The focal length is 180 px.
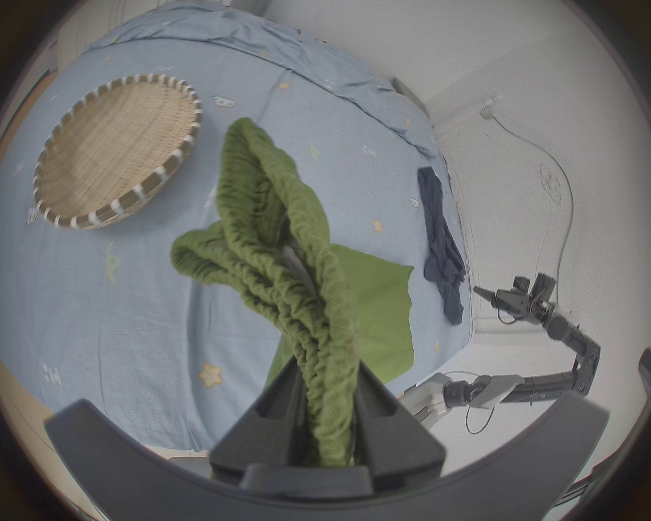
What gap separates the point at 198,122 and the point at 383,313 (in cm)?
44.7

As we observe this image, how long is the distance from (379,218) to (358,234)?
0.10m

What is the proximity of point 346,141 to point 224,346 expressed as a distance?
1.703 ft

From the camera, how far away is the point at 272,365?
0.769ft

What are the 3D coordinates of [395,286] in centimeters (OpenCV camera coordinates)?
(15.5, 5.7, 37.5)

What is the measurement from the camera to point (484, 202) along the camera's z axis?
0.74 m

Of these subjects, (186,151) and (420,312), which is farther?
(420,312)

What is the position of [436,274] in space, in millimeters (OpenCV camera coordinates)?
(357, 44, 510)

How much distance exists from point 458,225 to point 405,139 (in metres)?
0.53

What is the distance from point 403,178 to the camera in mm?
537

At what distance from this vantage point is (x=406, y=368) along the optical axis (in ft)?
1.17

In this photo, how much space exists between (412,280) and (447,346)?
1.150ft

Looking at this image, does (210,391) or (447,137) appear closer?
(210,391)

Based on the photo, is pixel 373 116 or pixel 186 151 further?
pixel 373 116

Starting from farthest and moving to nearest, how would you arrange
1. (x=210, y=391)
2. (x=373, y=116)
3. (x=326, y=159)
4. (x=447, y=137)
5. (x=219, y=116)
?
(x=447, y=137)
(x=373, y=116)
(x=326, y=159)
(x=219, y=116)
(x=210, y=391)

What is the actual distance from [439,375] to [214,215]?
757 millimetres

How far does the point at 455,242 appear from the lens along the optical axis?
726 millimetres

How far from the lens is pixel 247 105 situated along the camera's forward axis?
274 millimetres

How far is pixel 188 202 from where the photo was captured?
206 mm

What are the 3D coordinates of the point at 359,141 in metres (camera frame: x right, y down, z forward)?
(0.097, -0.344, 0.444)

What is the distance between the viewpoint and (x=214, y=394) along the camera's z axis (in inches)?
7.13

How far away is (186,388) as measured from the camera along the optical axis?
0.532 feet

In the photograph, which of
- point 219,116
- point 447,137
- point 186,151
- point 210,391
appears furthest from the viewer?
point 447,137
